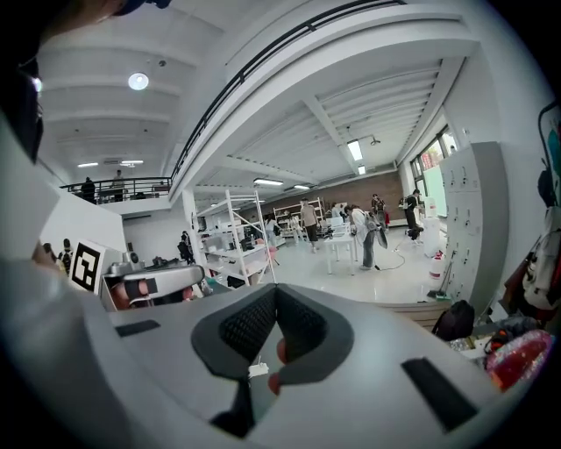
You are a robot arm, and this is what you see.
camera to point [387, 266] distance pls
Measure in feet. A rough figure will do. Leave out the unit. 7
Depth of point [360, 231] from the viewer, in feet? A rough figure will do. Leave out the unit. 8
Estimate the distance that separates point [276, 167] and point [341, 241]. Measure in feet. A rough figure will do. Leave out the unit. 9
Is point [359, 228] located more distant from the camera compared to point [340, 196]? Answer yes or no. No.
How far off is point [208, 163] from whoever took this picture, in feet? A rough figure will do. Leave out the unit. 7
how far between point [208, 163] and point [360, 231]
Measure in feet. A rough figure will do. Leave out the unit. 10
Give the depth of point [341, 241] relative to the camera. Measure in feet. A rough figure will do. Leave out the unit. 8
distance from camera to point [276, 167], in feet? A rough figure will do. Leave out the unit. 12
